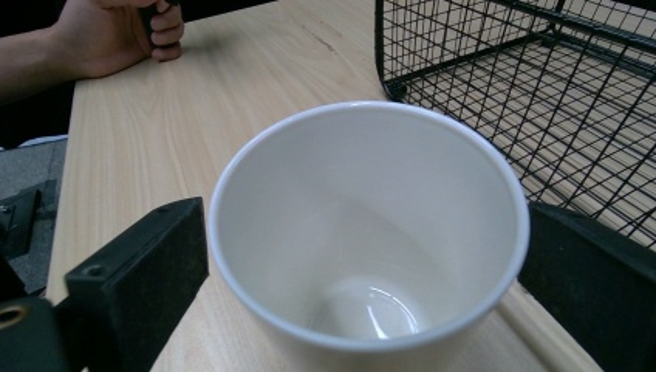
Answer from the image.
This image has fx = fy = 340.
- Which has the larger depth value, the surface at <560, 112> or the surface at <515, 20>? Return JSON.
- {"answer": "surface at <515, 20>"}
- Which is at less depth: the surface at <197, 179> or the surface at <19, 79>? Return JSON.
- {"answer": "surface at <197, 179>"}
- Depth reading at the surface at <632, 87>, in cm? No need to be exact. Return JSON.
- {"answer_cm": 27}
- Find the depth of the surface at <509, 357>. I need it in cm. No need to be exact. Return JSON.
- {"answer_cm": 14}
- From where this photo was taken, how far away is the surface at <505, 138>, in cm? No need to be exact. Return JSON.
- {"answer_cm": 24}
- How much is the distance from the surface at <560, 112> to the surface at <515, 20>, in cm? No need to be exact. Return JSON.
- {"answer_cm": 18}
